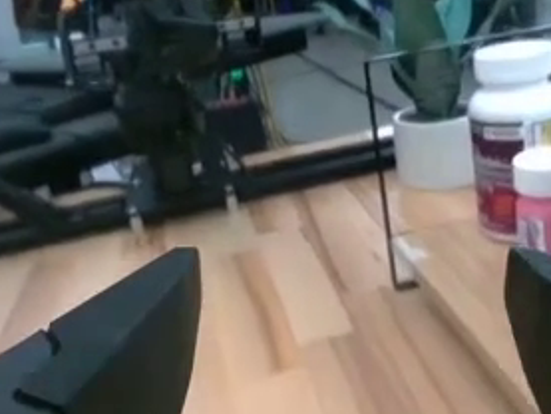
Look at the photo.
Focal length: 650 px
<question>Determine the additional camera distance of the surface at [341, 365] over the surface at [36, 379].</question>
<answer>Roughly 36.3 cm.</answer>
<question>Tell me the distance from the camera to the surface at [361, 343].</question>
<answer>Depth: 44.8 cm.</answer>
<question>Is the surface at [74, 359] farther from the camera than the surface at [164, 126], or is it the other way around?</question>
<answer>It would be the surface at [164, 126].</answer>
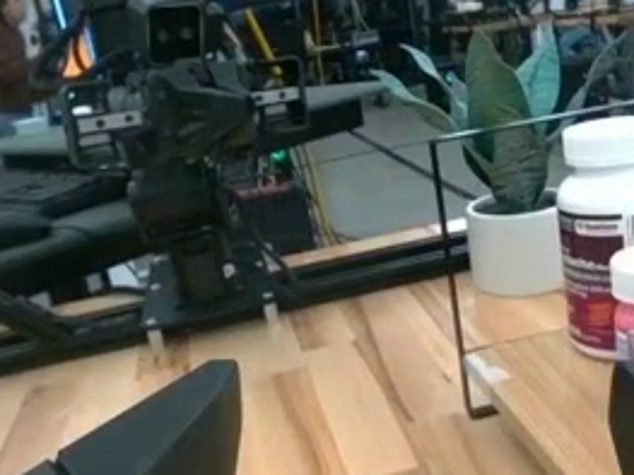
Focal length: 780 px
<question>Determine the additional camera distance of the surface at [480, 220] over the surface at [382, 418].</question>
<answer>Roughly 16.2 cm.</answer>
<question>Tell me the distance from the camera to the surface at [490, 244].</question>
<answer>Depth: 67.5 cm.</answer>
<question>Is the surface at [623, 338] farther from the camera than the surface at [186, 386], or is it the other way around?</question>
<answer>It would be the surface at [623, 338].</answer>
